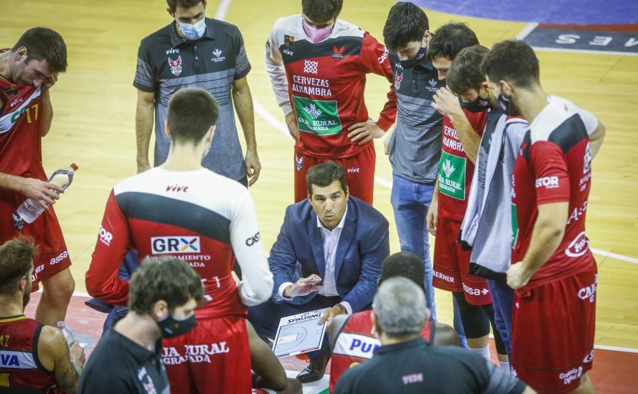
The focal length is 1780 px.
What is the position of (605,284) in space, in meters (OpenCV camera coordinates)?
(2.33, 0.72, 14.50)

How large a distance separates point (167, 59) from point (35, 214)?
4.67 ft

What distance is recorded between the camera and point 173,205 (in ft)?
27.0

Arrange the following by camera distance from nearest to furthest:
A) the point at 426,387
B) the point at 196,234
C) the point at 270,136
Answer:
the point at 426,387, the point at 196,234, the point at 270,136

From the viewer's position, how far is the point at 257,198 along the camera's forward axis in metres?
17.6

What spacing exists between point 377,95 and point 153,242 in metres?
13.8

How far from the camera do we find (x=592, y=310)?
9.26 metres

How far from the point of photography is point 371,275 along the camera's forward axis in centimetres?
1176

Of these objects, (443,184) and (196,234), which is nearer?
(196,234)

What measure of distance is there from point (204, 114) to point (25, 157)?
11.6 feet

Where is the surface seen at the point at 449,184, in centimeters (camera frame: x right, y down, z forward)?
(82, -8, 1112)

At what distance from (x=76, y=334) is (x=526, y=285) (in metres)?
4.98

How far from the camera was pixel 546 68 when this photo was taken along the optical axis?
23.5 m

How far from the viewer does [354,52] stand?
12.6 meters

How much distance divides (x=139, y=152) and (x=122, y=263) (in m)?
1.62

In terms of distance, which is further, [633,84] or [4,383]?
[633,84]

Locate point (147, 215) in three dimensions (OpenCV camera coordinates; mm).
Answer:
(-802, 88, 8336)

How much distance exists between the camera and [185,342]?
8.63 m

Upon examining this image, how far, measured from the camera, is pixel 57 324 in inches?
482

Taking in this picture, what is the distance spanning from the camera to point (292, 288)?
1128cm

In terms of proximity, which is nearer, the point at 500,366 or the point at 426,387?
the point at 426,387

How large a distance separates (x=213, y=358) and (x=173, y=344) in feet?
0.71

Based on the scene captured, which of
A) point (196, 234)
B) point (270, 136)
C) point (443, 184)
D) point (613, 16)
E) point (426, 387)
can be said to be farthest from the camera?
point (613, 16)
